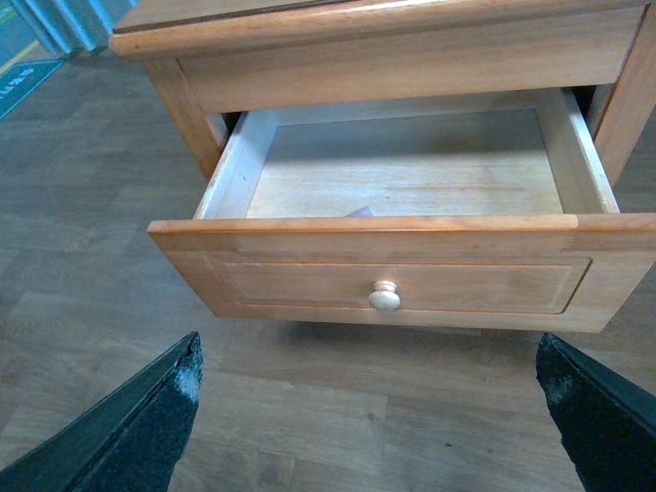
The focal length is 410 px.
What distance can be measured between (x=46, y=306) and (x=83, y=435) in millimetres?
966

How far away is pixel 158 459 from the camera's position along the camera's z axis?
78 mm

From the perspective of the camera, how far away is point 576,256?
27.5 cm

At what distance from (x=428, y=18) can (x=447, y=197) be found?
7.12 inches

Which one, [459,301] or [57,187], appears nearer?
[459,301]

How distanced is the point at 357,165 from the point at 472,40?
19.4cm

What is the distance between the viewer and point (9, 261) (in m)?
0.96

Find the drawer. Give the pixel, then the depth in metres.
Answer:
(309, 277), 0.339 metres

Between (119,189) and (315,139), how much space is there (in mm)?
741

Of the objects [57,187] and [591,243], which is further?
[57,187]

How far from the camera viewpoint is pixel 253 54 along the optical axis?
35.0 centimetres

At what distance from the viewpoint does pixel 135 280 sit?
2.786ft

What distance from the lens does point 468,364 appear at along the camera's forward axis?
24.15 inches

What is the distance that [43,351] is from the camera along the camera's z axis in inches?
30.87

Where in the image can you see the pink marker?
(362, 212)

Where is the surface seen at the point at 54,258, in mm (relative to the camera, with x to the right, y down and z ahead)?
(-633, 18, 935)

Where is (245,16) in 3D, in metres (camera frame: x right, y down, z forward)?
(-0.067, -0.188, 0.324)

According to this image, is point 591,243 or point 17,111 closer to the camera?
point 591,243

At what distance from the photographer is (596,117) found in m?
0.36
